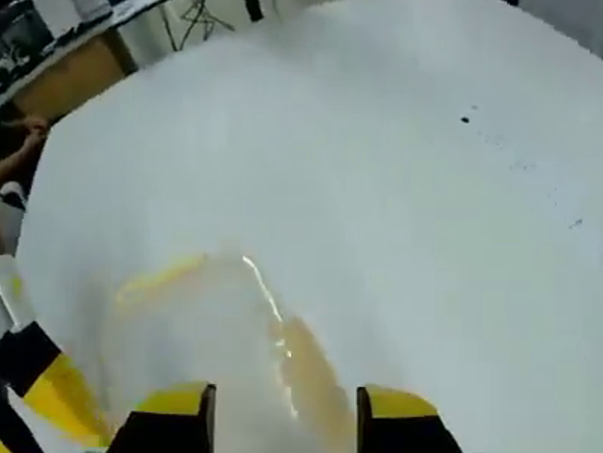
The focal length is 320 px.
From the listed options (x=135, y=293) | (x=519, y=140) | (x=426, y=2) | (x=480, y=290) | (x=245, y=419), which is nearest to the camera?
(x=245, y=419)

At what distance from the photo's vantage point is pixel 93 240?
0.293 m

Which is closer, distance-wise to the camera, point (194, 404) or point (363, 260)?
point (194, 404)

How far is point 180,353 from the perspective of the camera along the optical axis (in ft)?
0.695

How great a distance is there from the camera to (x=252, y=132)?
0.342m

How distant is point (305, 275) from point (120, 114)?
436 mm

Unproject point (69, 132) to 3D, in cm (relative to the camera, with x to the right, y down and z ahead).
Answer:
(-43.8, -19.0, 47.3)

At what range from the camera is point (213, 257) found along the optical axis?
0.841ft

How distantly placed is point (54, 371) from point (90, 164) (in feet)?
1.275

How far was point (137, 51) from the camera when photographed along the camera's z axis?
176.5 cm

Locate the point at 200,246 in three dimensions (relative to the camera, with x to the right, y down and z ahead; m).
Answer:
(-0.087, 0.017, 0.265)

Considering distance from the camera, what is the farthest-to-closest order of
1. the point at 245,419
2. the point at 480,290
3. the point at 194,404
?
1. the point at 480,290
2. the point at 245,419
3. the point at 194,404

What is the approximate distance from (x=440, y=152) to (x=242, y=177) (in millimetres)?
195

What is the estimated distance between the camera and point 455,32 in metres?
0.452

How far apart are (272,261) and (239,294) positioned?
36 millimetres

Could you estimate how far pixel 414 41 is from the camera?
0.434 m

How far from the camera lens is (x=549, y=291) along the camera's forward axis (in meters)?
0.193

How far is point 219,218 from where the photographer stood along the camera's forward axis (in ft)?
0.914

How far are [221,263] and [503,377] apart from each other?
0.765 ft

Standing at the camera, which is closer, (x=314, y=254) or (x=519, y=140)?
(x=314, y=254)

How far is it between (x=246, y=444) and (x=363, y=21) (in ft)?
2.111

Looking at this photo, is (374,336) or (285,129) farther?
(285,129)

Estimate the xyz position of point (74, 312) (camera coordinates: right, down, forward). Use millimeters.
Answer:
(-221, 81, 244)
